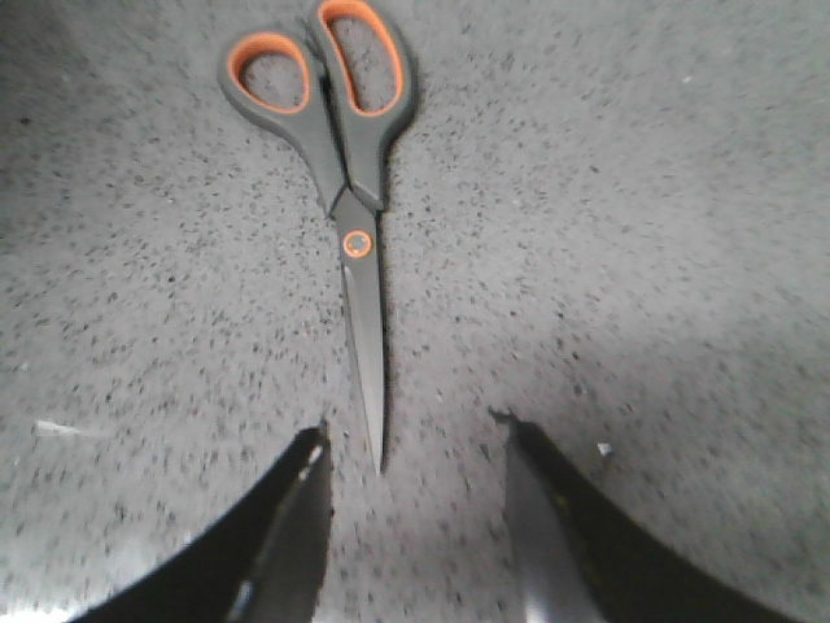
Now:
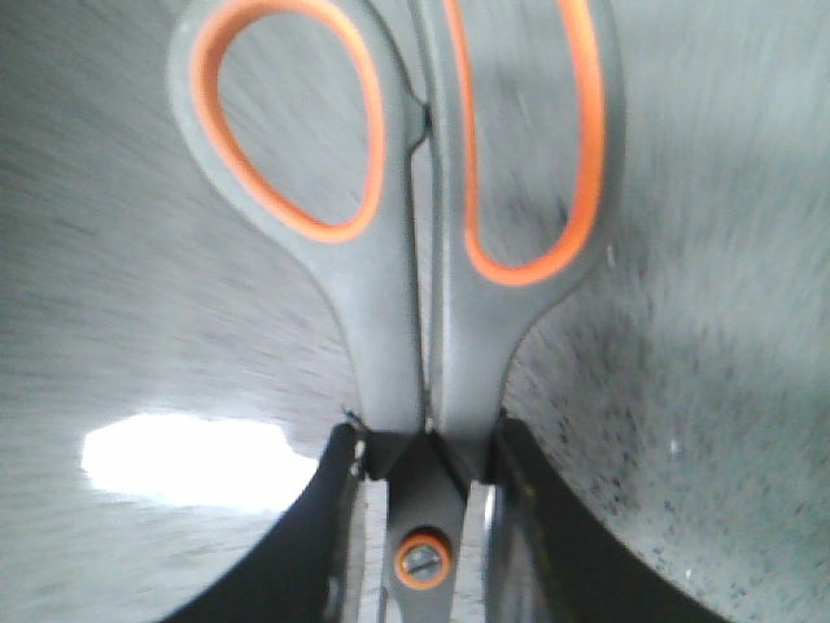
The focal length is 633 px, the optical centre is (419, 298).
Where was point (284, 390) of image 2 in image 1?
[209, 225]
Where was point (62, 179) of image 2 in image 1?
[25, 102]
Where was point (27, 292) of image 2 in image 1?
out of view
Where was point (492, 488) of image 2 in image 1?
on the gripper
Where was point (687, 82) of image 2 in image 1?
out of view
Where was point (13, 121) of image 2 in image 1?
out of view
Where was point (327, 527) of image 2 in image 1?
on the gripper
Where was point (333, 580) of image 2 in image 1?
on the gripper
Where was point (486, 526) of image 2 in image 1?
on the gripper
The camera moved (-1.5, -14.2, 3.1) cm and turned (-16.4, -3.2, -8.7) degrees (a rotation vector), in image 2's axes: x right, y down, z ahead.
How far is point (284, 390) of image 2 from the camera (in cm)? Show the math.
In image 1: (209, 225)
Lens distortion: small
Without the rotation = (209, 225) rotated by (16.4, 3.2, 8.7) degrees = (260, 2)
Disparity in y = 2 - 390 = -388 px
Pixels from centre = 2 - 298 = -296 px
Depth = (focal length * move down - pixels from centre * move ahead) / disparity = (633 * (-14.2) - (-296) * 3.1) / (-388) = (-8988.6 - (-917.6)) / (-388) = -8071 / (-388) = 20.8 cm
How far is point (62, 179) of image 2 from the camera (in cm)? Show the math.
In image 1: (25, 102)
Lens distortion: small
Without the rotation = (25, 102) rotated by (16.4, 3.2, 8.7) degrees = (68, -177)
Disparity in y = -177 - 179 = -356 px
Pixels from centre = -177 - 298 = -475 px
Depth = (focal length * move down - pixels from centre * move ahead) / disparity = (633 * (-14.2) - (-475) * 3.1) / (-356) = (-8988.6 - (-1472.5)) / (-356) = -7516.1 / (-356) = 21.1 cm
